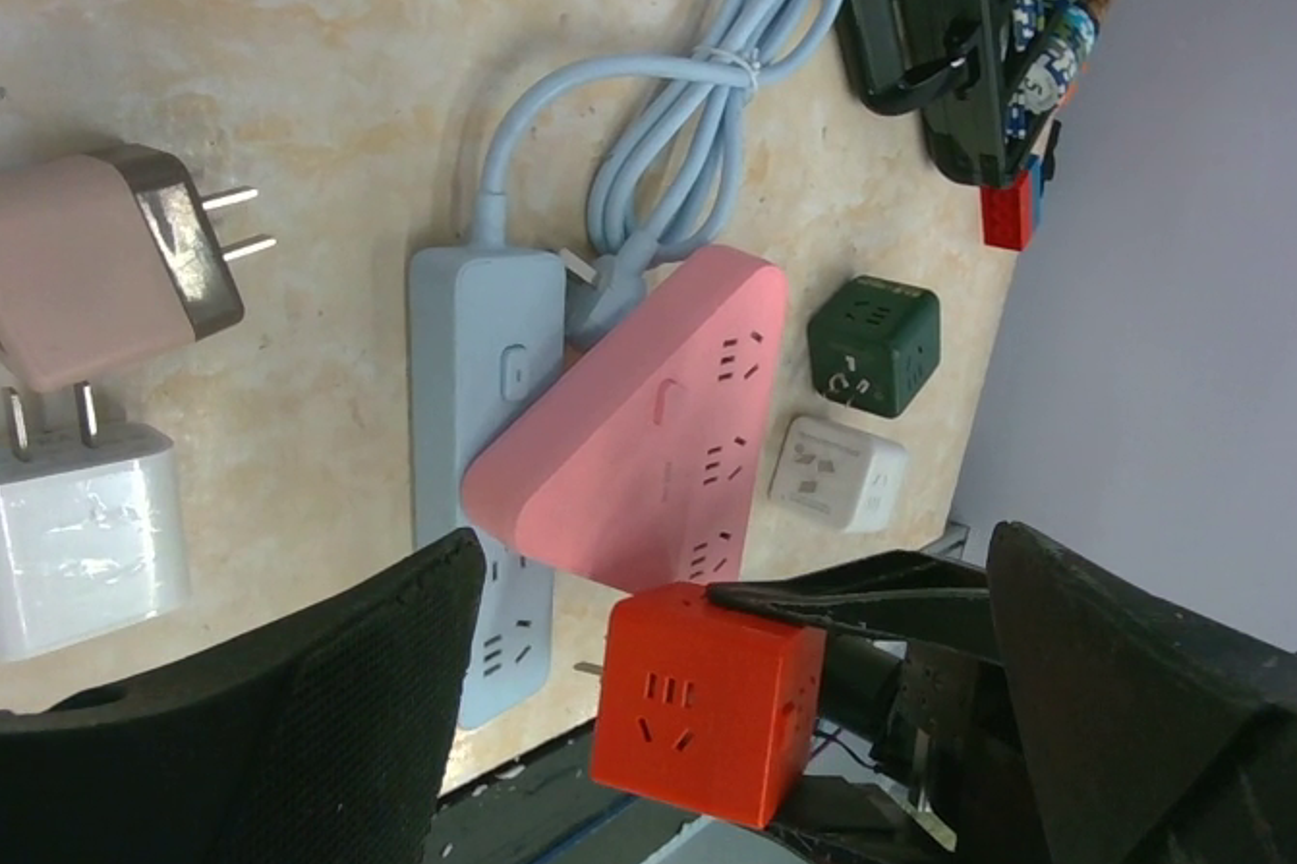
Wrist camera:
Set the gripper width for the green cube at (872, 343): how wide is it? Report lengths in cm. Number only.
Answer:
8.2
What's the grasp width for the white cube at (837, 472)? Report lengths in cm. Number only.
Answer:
7.3
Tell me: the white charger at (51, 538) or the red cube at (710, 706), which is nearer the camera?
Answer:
white charger
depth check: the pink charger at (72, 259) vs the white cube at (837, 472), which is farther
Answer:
white cube
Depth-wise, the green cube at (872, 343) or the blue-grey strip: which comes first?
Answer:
blue-grey strip
